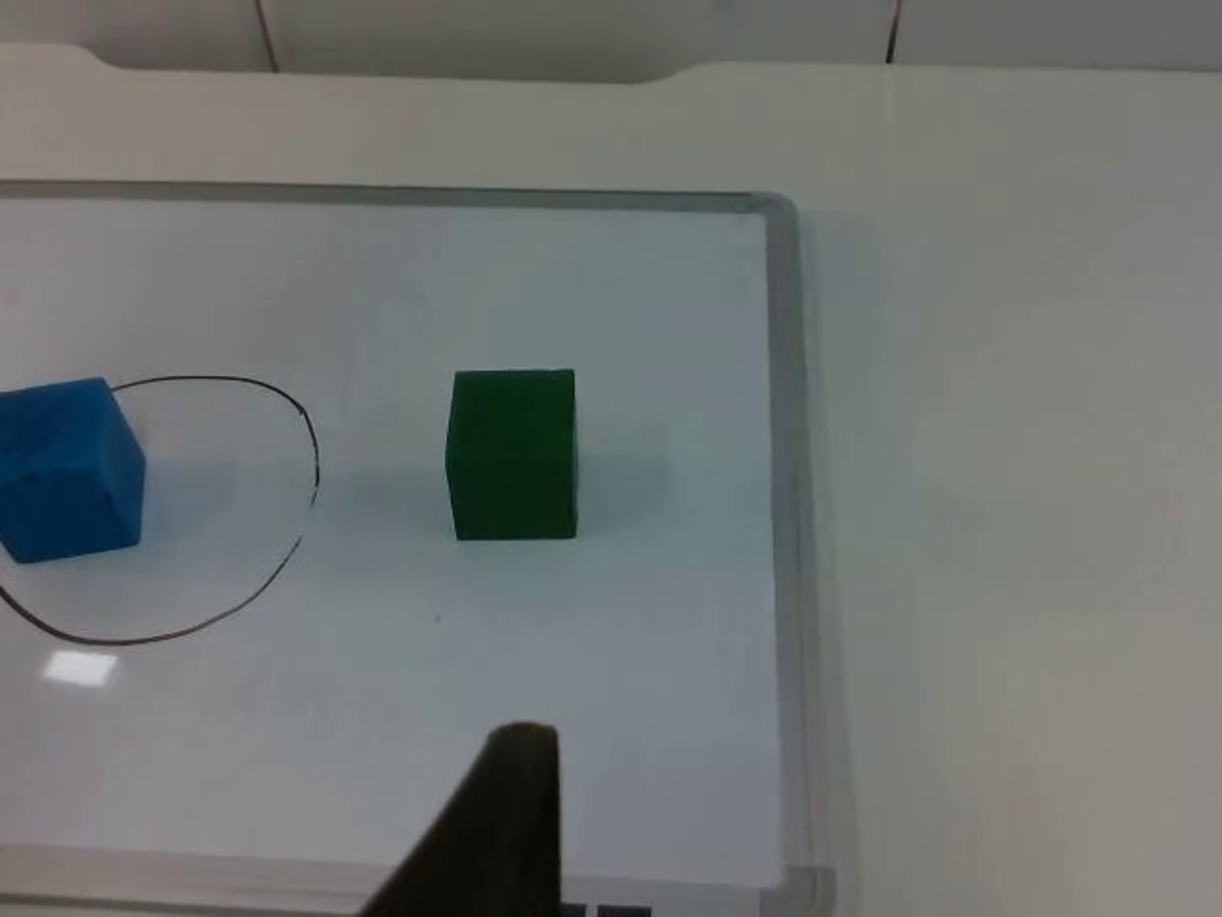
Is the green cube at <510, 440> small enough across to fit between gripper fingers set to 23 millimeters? no
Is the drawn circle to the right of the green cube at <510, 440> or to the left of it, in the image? left
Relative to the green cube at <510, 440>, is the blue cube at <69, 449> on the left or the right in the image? left
